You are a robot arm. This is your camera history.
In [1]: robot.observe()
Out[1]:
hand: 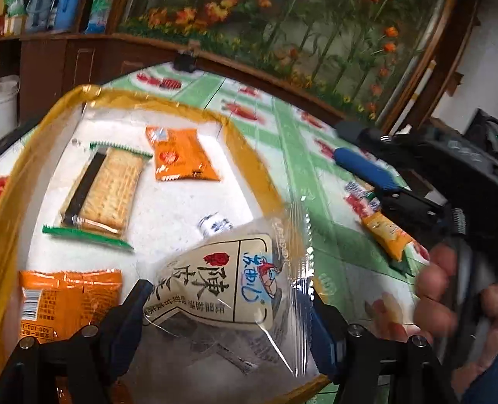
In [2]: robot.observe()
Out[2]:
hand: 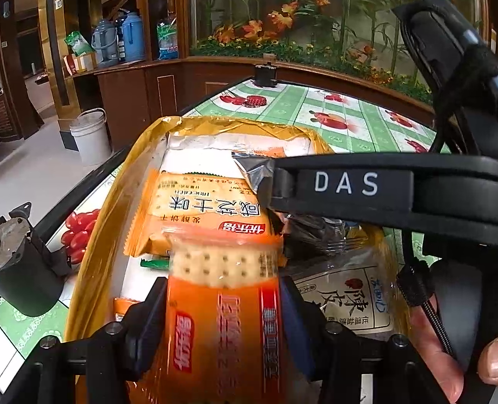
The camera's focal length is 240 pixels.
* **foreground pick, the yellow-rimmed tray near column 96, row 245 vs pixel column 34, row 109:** The yellow-rimmed tray near column 96, row 245
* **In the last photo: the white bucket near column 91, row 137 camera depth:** 143.6 cm
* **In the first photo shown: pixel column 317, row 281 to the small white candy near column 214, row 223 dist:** 9.9 cm
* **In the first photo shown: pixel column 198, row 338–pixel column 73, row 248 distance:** 9.7 cm
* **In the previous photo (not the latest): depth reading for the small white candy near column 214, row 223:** 18.7 cm
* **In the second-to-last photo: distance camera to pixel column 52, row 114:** 13.5 cm
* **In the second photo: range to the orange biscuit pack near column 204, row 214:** 14.6 cm
